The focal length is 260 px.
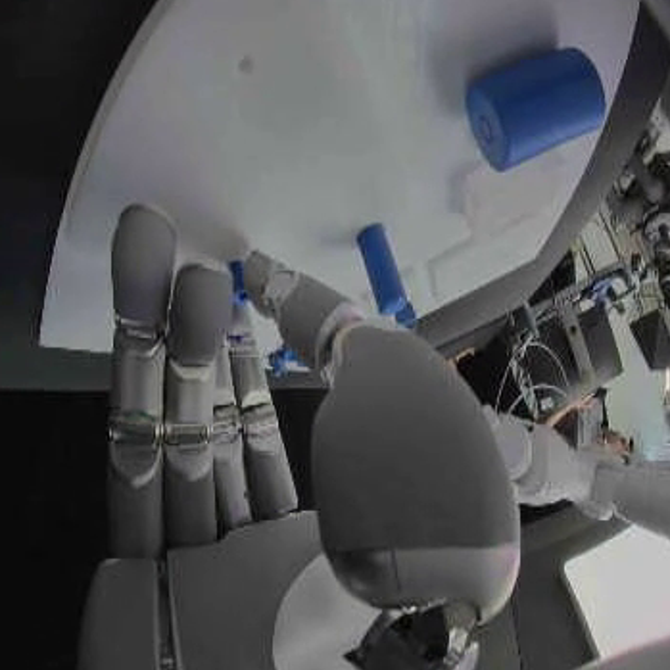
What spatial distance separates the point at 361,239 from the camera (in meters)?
0.143

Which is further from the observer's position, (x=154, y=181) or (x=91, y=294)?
(x=91, y=294)

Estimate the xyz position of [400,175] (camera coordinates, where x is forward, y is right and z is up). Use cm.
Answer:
(12.6, 3.5, 6.7)

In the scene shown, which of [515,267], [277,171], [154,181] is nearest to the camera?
[154,181]

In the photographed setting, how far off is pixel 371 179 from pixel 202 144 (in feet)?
0.259

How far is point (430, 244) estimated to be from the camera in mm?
198

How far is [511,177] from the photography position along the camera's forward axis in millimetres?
147

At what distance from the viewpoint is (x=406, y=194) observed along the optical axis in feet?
0.457

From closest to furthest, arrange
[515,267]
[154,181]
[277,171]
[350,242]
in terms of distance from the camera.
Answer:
[154,181] < [277,171] < [350,242] < [515,267]

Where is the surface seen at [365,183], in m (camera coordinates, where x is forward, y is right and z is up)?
(0.122, 0.016, 0.060)

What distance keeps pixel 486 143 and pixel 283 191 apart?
0.094 metres

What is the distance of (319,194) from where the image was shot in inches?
4.57

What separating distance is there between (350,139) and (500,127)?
61mm

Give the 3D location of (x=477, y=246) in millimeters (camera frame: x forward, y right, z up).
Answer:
(214, 129, 65)

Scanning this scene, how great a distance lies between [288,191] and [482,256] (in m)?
0.216

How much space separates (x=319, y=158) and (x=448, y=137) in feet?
0.220

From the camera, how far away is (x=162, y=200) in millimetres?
82

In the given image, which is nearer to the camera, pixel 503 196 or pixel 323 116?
pixel 323 116

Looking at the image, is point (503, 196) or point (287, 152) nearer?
point (287, 152)

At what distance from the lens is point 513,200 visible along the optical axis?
17.1 centimetres

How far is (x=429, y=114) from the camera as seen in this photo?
0.322 feet

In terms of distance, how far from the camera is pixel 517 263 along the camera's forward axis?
31.4 centimetres

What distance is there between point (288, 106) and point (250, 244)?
0.063 m
